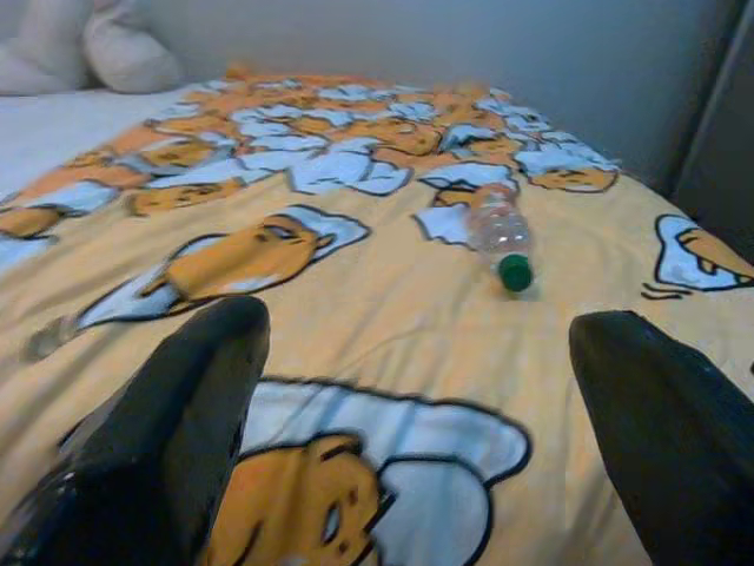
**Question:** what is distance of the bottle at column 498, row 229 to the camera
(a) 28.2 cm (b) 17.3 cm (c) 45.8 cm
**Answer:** c

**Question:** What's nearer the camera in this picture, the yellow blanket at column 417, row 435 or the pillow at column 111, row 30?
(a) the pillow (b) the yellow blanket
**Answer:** b

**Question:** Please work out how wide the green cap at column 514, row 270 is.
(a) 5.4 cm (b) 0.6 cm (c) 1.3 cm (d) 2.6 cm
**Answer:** d

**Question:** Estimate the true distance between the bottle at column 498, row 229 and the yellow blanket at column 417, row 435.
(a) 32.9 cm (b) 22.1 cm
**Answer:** b

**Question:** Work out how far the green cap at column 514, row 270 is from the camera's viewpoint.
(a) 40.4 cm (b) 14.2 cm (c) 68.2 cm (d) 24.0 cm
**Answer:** a

